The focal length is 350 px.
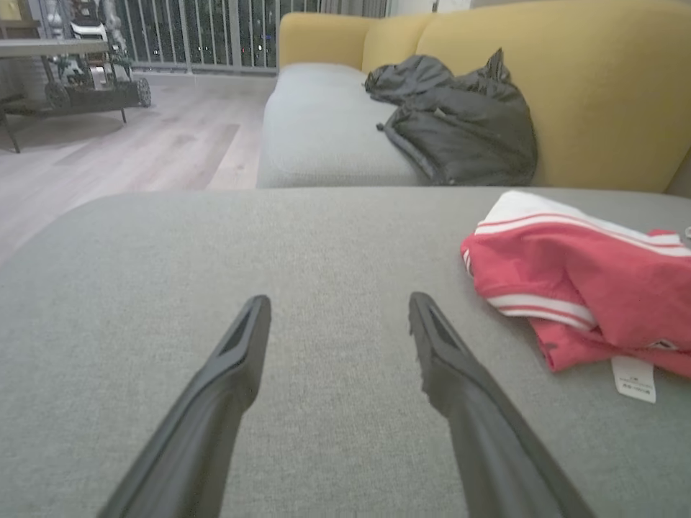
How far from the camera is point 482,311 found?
285 millimetres

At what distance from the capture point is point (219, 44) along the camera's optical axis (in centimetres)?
358.8

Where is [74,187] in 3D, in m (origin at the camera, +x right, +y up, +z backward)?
(-1.107, 0.292, -1.371)

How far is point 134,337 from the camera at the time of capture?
9.59 inches

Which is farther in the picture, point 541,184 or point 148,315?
point 541,184

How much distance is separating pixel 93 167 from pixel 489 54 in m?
1.678

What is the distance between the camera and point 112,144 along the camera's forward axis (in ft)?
6.054

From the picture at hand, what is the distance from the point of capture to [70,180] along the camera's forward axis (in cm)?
142.6

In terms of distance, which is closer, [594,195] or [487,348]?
[487,348]

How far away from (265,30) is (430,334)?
4.320 meters

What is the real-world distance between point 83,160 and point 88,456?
1.936 m

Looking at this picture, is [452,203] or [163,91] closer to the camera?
[452,203]

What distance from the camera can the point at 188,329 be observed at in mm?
251

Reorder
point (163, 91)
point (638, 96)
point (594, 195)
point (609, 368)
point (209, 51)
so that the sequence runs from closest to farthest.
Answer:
point (609, 368), point (594, 195), point (638, 96), point (163, 91), point (209, 51)

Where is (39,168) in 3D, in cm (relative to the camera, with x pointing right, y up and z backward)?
(-140.5, 41.4, -151.7)

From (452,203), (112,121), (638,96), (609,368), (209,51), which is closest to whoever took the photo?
(609,368)

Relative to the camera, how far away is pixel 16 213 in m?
1.175

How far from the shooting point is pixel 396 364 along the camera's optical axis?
240mm

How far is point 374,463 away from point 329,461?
0.081 ft

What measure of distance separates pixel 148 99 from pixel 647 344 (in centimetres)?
331.5

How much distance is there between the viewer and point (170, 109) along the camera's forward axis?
2.645 metres

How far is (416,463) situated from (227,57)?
14.264 ft

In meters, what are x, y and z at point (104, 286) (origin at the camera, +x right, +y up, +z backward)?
(-0.203, -0.024, -0.288)
